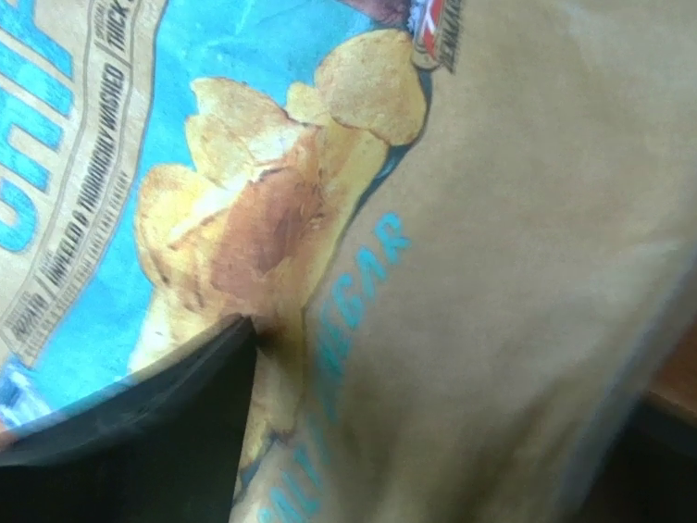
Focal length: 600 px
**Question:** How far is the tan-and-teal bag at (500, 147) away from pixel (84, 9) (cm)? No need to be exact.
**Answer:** 11 centimeters.

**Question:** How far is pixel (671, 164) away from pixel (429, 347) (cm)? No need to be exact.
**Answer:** 6 centimeters.

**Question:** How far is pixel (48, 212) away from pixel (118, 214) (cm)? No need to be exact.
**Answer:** 3 centimeters.

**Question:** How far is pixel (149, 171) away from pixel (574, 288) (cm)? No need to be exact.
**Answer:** 11 centimeters.

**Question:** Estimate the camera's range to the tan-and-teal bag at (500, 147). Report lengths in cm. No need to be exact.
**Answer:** 11 centimeters.

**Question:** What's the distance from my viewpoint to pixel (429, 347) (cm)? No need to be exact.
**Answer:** 11 centimeters.

